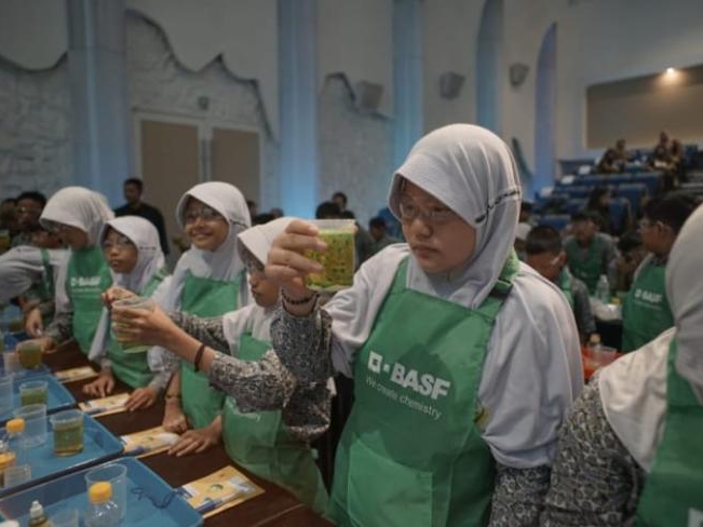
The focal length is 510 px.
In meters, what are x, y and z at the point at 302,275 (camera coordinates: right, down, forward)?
(-0.11, 0.03, 1.18)

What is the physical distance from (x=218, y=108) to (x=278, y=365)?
7.78 m

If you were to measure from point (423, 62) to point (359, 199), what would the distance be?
3.60 meters

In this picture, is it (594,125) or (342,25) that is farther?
(594,125)

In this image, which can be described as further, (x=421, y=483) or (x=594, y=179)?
(x=594, y=179)

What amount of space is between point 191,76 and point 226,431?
24.7 feet

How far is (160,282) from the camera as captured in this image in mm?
2607

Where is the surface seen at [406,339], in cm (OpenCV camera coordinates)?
(14, 19, 125)

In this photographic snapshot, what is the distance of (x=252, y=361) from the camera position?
163 cm

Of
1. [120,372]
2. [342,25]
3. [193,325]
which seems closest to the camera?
[193,325]

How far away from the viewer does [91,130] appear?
6583mm

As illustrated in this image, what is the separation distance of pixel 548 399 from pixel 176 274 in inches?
72.8

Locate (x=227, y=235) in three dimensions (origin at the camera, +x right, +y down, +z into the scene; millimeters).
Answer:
(-566, -126, 2322)

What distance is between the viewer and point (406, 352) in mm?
1237

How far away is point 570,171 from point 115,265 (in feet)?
54.7

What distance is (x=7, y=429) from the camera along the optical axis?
63.5 inches

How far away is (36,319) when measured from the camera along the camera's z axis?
3.11 meters

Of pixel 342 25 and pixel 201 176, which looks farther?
pixel 342 25

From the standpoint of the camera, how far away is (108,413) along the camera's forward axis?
2024mm

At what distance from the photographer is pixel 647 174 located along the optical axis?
10.9 m

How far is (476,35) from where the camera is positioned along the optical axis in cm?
1294

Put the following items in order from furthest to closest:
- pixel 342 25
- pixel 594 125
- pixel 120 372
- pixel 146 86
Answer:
pixel 594 125, pixel 342 25, pixel 146 86, pixel 120 372

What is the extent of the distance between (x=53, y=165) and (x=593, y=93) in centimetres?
1598
